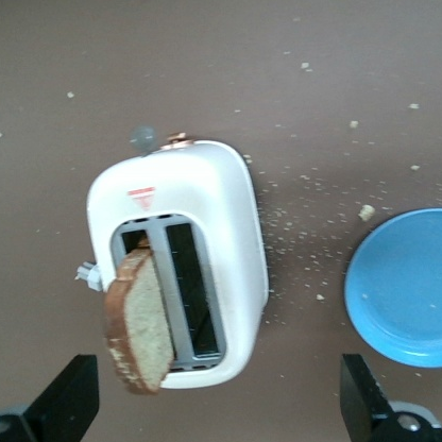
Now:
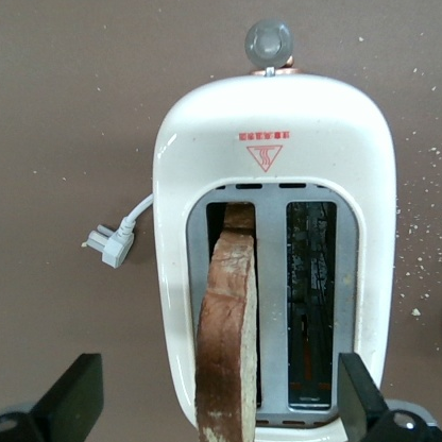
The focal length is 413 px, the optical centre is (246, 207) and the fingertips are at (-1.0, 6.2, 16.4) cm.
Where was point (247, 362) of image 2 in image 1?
[142, 319]
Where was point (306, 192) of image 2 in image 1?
[173, 219]
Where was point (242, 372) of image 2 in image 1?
[131, 320]
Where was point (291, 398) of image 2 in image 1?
[196, 352]
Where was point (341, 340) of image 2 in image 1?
[213, 307]
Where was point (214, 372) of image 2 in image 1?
[111, 318]
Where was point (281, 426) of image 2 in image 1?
[191, 370]
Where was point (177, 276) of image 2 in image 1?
[109, 278]
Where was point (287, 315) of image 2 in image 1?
[181, 296]
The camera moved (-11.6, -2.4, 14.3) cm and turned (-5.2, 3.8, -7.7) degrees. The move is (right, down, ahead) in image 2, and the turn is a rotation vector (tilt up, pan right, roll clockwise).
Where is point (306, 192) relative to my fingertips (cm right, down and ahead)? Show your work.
In image 1: (173, 219)
Lens distortion: small
With the camera's turn undone = (173, 219) rotated by (5.2, -3.8, 7.7) degrees = (146, 170)
Disparity in x = 146 − 306 = -160 px
Pixels from centre = 146 − 246 = -100 px
Depth = (focal length × move right − pixels from centre × move ahead) ÷ disparity = (413 × (-11.6) − (-100) × 14.3) ÷ (-160) = (-4790.8 − (-1430)) ÷ (-160) = -3360.8 ÷ (-160) = 21.0 cm
Right of the camera = (x − centre x) × depth ÷ focal length = (306 − 246) × 21.0 ÷ 413 = 3.1 cm
Down from the camera = (y − centre y) × depth ÷ focal length = (192 − 207) × 21.0 ÷ 413 = -0.8 cm
Offset = (right, down, depth) − fingertips = (3.1, -0.8, 21.0) − (-1.0, 6.2, 16.4) = (4.1, -7.0, 4.6) cm
If I closed now, would that point be between the fingertips? no
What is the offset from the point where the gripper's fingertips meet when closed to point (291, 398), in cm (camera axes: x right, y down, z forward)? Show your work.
In image 1: (196, 352)
Lens distortion: small
With the camera's turn undone = (196, 352) rotated by (5.2, -3.8, 7.7) degrees = (153, 303)
Disparity in x = 153 − 291 = -138 px
Pixels from centre = 153 − 246 = -93 px
Depth = (focal length × move right − pixels from centre × move ahead) ÷ disparity = (413 × (-11.6) − (-93) × 14.3) ÷ (-138) = (-4790.8 − (-1329.9)) ÷ (-138) = -3460.9 ÷ (-138) = 25.1 cm
Right of the camera = (x − centre x) × depth ÷ focal length = (291 − 246) × 25.1 ÷ 413 = 2.7 cm
Down from the camera = (y − centre y) × depth ÷ focal length = (398 − 207) × 25.1 ÷ 413 = 11.6 cm
Offset = (right, down, depth) − fingertips = (2.7, 11.6, 25.1) − (-1.0, 6.2, 16.4) = (3.7, 5.4, 8.7) cm
If I closed now, would that point be between the fingertips? no
